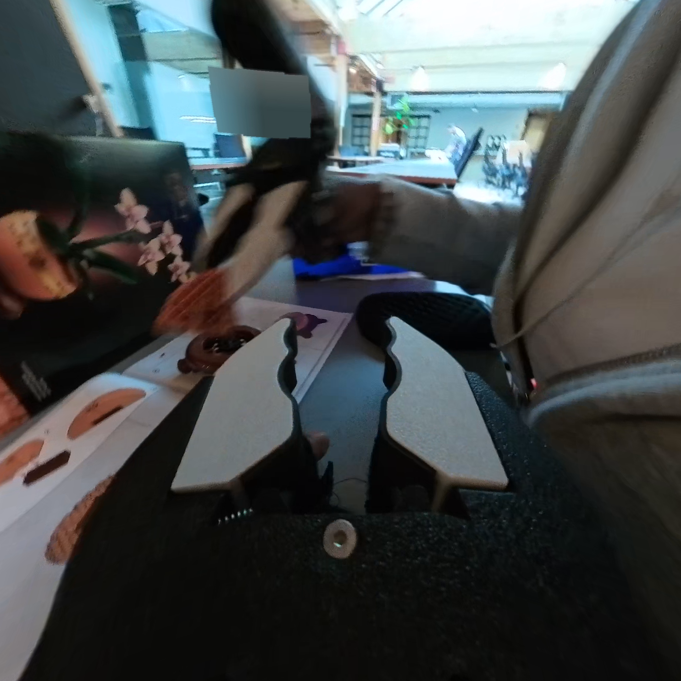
What is the depth value of pixel 489,35? Reply in plain English.
Answer:
435.4cm, roughly.
Compute the norm of the vector from pixel 486,358 to pixel 593,239. Reply in plain English.
Answer:
Roughly 16.2cm.
How far is pixel 394,260 from me, looking through this camera? Reply in plain English.
Answer:
Estimated at 27.7cm.
quick check: pixel 593,239 or pixel 42,282 closer to cam? Reply in plain English.
Answer:
Closer: pixel 593,239
